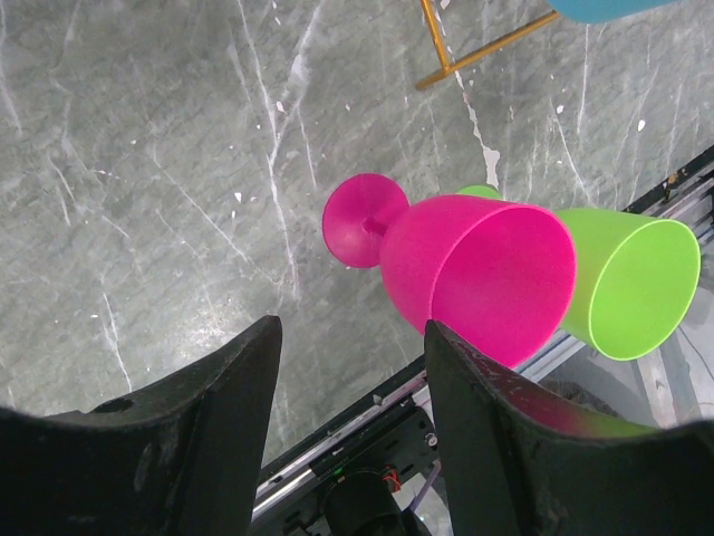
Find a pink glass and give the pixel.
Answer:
(469,280)

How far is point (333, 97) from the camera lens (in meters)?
0.307

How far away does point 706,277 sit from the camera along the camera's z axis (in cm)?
53.5

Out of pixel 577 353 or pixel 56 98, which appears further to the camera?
pixel 577 353

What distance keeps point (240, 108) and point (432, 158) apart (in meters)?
0.152

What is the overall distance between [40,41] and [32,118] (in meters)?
0.042

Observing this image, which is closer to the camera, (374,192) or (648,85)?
(374,192)

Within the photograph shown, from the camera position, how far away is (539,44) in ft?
1.161

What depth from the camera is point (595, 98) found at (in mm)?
391

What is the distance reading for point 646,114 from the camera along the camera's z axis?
0.420 m

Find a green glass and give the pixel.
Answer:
[630,285]

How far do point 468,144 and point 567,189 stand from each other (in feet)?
0.406

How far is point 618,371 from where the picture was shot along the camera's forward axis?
525 millimetres

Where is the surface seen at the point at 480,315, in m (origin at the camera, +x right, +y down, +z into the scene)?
(0.070, 0.025, 0.247)

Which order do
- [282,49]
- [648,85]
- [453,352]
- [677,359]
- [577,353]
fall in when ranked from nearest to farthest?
1. [453,352]
2. [282,49]
3. [648,85]
4. [577,353]
5. [677,359]

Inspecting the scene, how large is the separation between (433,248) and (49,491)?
6.53 inches

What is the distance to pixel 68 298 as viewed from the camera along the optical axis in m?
0.284

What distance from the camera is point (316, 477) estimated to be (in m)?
0.402

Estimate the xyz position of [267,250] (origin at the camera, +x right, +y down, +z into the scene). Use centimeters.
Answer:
(-6.5, -1.5, 32.3)
